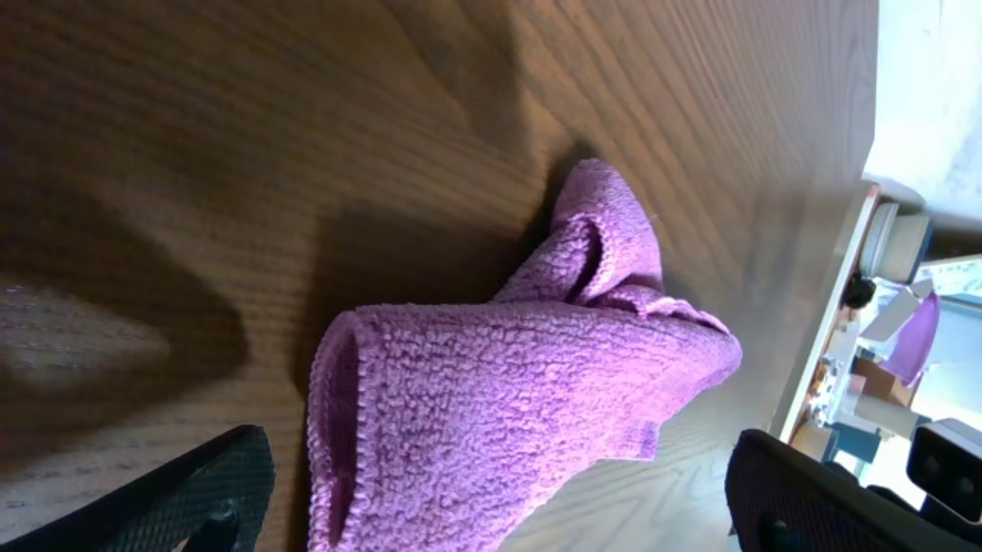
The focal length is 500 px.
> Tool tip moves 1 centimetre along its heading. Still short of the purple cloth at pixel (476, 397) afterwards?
Yes.
